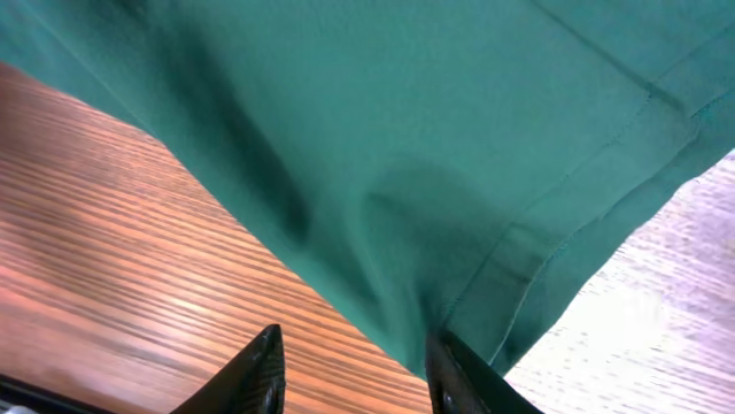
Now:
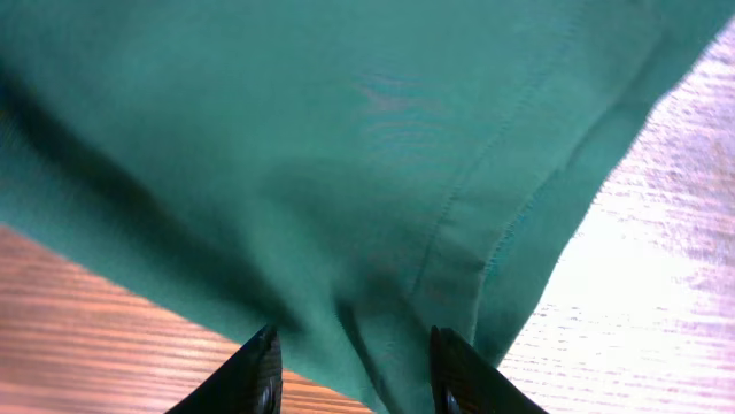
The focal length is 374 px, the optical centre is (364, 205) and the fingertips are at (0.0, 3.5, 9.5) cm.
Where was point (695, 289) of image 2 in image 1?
[687, 338]
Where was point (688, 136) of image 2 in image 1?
[702, 213]
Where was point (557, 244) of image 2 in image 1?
[583, 276]
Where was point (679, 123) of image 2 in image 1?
[697, 201]
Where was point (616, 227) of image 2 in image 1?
[632, 273]
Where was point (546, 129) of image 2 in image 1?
[592, 186]
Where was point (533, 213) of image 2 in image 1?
[570, 248]
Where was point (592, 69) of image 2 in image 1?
[637, 149]
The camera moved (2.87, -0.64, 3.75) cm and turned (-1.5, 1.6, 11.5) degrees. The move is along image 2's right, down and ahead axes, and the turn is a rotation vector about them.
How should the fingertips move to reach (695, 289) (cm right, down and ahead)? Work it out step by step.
Same point in image 1: (687, 338)
Lens distortion: small
Corrected for the turn = (687, 338) rotated by (1.5, -1.6, -11.5) degrees = (685, 260)
Parallax in y = 260 − 289 = -29 px
Pixels from centre = 260 − 205 = 55 px
Depth = (focal length × move down − pixels from centre × move ahead) / parallax = (374 × (-0.64) − 55 × 3.75) / (-29) = (-239.36 − 206.25) / (-29) = -445.61 / (-29) = 15.4 cm
Right of the camera ≈ 13.8 cm
Down from the camera ≈ 3.5 cm
Offset = (right, down, depth) − fingertips = (13.8, 3.5, 15.4) − (0.0, 3.5, 9.5) = (13.8, 0.0, 5.9) cm
Between the fingers? no
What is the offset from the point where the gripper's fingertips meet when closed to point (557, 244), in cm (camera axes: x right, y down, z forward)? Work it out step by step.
Same point in image 1: (583, 276)
Lens distortion: small
Corrected for the turn = (583, 276) rotated by (1.5, -1.6, -11.5) degrees = (577, 222)
Parallax in y = 222 − 244 = -22 px
Pixels from centre = 222 − 205 = 17 px
Depth = (focal length × move down − pixels from centre × move ahead) / parallax = (374 × (-0.64) − 17 × 3.75) / (-22) = (-239.36 − 63.75) / (-22) = -303.11 / (-22) = 13.8 cm
Right of the camera = (x − centre x) × depth / focal length = (557 − 364) × 13.8 / 374 = 7.1 cm
Down from the camera = (y − centre y) × depth / focal length = (244 − 205) × 13.8 / 374 = 1.4 cm
Offset = (right, down, depth) − fingertips = (7.1, 1.4, 13.8) − (0.0, 3.5, 9.5) = (7.1, -2.1, 4.3) cm
Between the fingers? no
